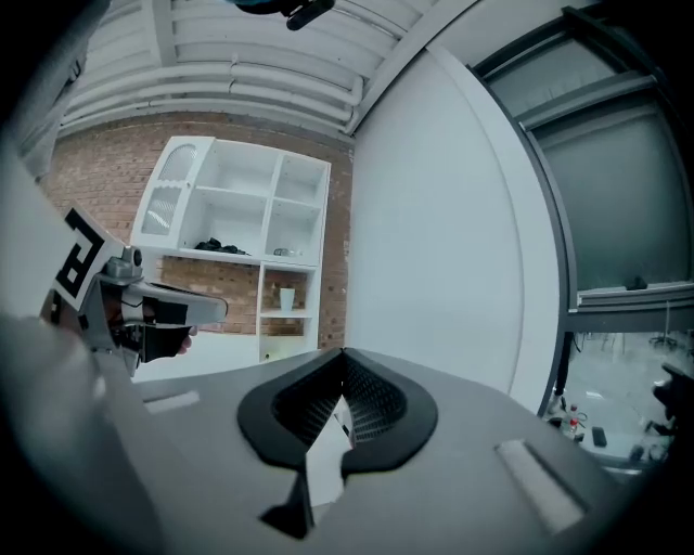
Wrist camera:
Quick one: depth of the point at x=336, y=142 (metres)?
It's roughly 1.337 m from the lens.

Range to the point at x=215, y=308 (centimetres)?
I'd say 14.5 cm.

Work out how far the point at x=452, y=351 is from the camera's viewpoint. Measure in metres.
0.477 m, roughly.

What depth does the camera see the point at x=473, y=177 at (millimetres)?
Maybe 446 mm.

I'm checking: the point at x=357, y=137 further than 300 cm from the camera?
no

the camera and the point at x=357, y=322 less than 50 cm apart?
no

